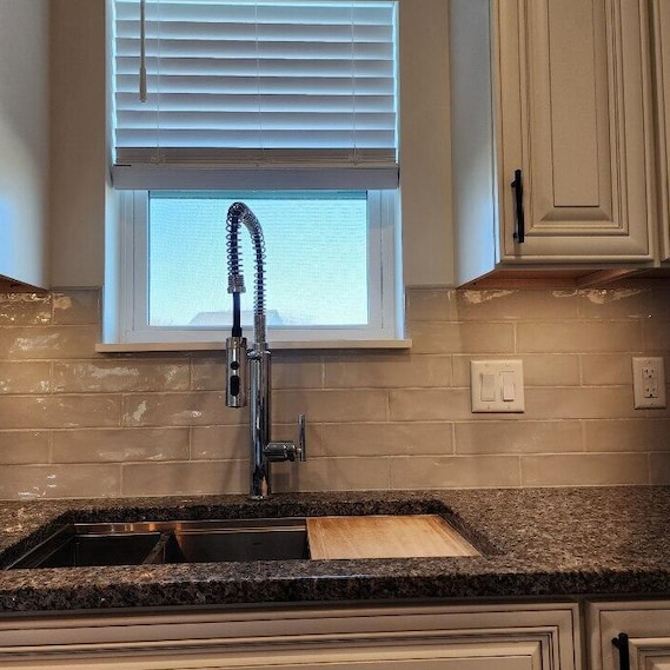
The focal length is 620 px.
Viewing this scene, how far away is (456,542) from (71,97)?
4.16ft

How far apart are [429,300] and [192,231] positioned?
0.61m

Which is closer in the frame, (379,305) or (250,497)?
(250,497)

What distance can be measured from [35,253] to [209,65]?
620mm

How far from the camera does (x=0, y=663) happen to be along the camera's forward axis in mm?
820

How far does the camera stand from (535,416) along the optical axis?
143cm

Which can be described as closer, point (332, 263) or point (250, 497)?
point (250, 497)

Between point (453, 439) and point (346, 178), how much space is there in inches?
26.4

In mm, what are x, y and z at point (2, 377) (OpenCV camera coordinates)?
(-725, 92, 1342)

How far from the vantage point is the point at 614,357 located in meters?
1.44

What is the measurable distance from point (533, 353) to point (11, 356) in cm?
117

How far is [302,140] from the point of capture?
1514 mm

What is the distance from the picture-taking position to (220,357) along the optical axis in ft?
4.60

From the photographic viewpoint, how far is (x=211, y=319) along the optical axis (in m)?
1.53

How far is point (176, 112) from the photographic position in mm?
1495

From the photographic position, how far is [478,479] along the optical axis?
4.66ft

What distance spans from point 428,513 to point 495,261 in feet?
1.78

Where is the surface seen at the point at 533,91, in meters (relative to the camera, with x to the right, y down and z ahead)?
(0.37, -0.45, 1.16)

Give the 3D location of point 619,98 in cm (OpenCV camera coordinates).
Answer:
(54, -44, 118)

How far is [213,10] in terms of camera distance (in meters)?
1.51
